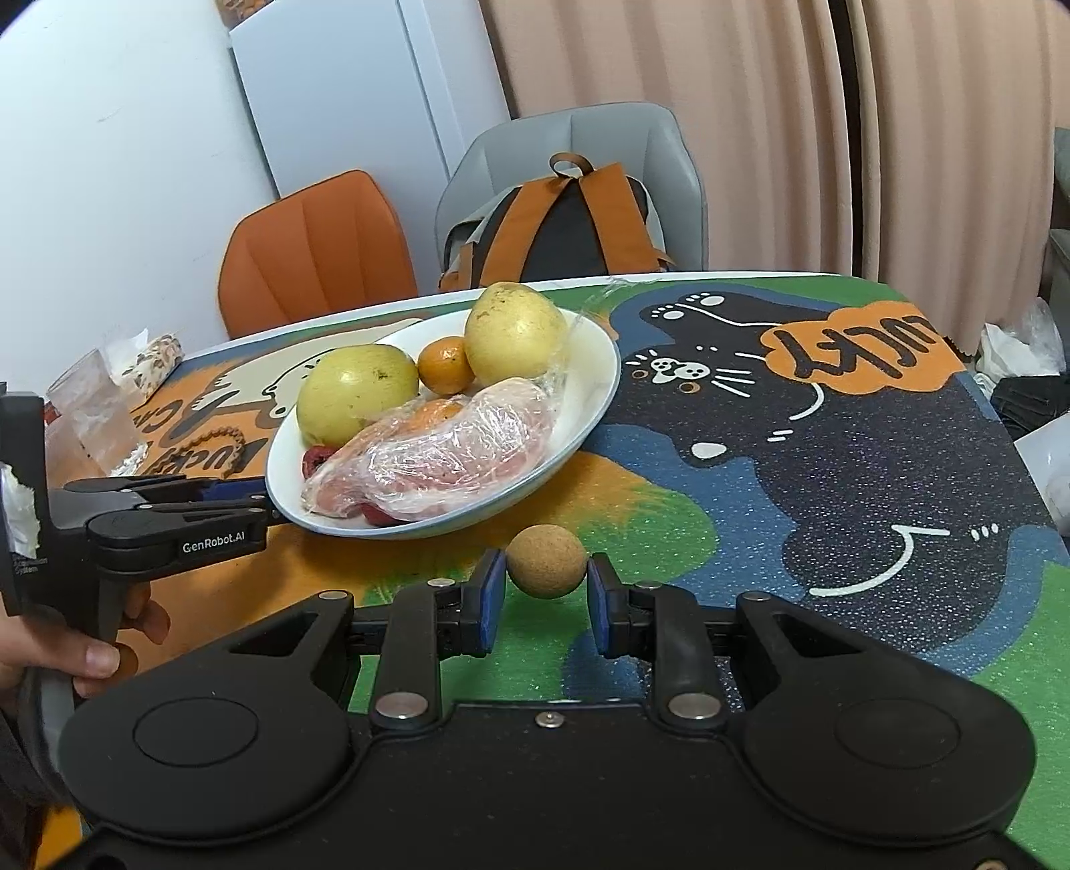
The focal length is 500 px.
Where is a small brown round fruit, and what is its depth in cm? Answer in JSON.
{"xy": [544, 557], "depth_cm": 14.1}
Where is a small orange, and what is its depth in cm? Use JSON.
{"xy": [443, 367], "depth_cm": 30.1}
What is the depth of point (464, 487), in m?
0.21
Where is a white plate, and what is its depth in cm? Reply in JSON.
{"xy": [596, 391], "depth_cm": 24.3}
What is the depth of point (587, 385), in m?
0.26
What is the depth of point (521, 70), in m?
1.15
